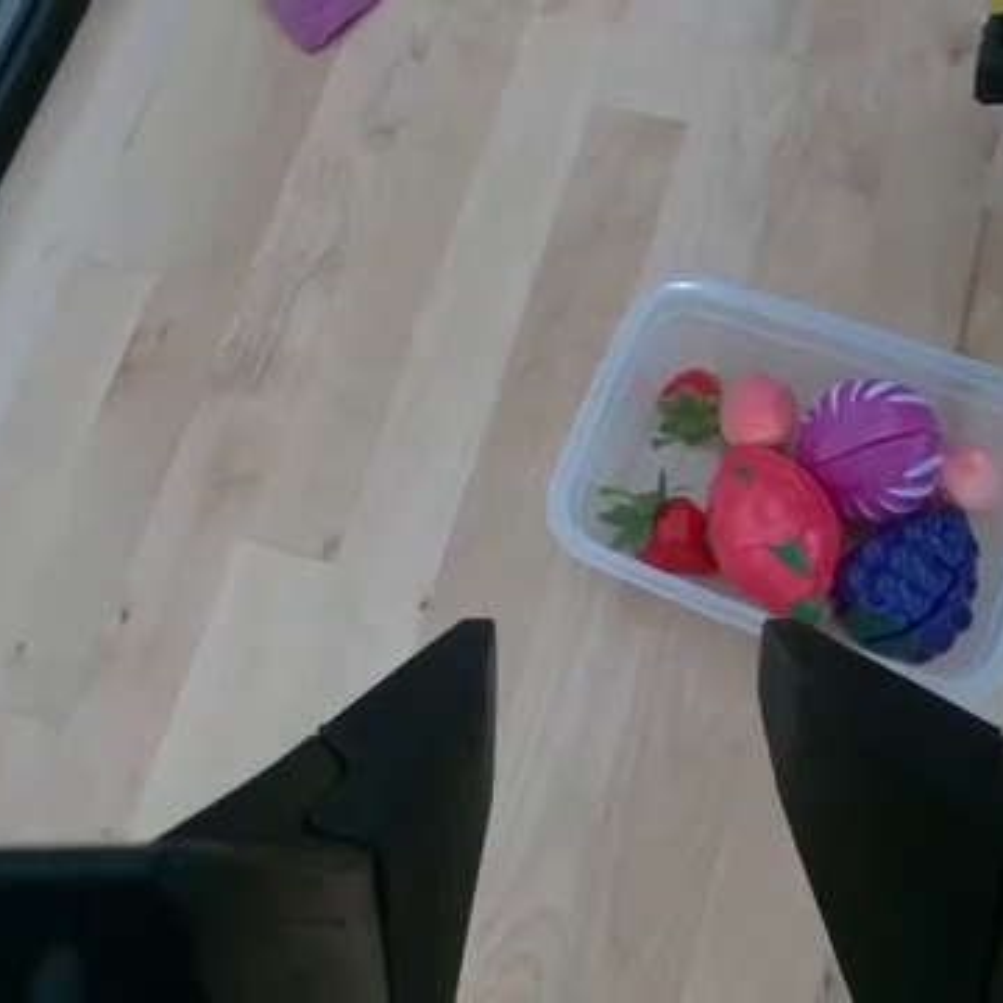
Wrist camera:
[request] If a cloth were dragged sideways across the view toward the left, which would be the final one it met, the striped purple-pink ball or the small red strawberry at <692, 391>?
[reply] the small red strawberry
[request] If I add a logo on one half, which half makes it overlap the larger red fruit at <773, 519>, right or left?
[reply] right
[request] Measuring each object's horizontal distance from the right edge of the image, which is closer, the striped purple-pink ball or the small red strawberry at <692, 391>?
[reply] the striped purple-pink ball
